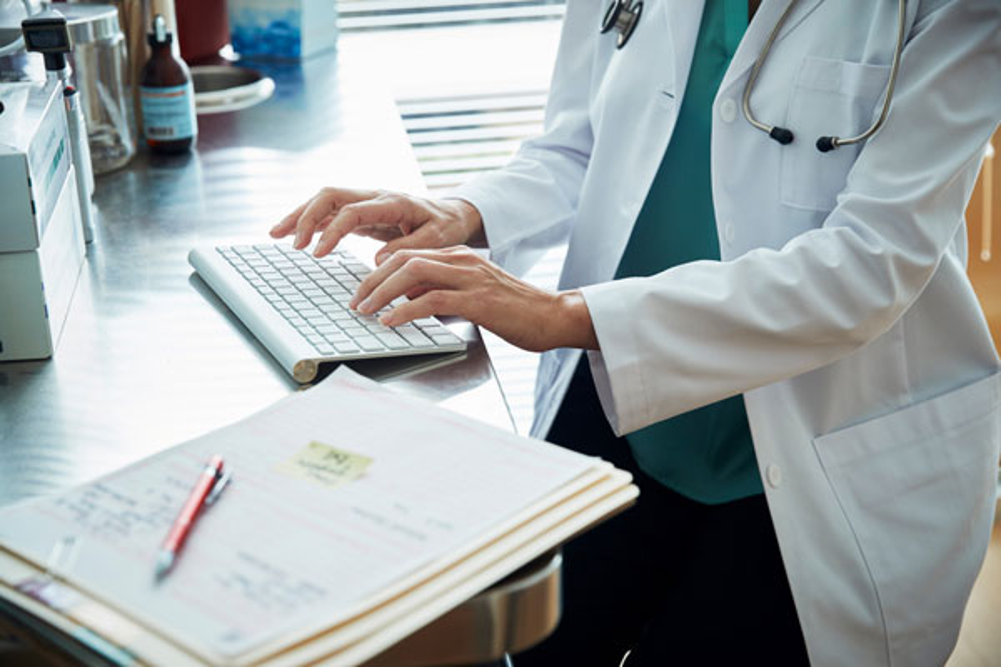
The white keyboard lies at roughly 150 cm from the camera.
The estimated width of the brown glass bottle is 6 cm.
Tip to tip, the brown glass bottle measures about 16 cm.
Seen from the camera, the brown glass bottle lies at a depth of 199 cm.
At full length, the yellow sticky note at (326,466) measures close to 6 cm.
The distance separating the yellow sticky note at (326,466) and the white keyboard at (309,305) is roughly 29 cm.
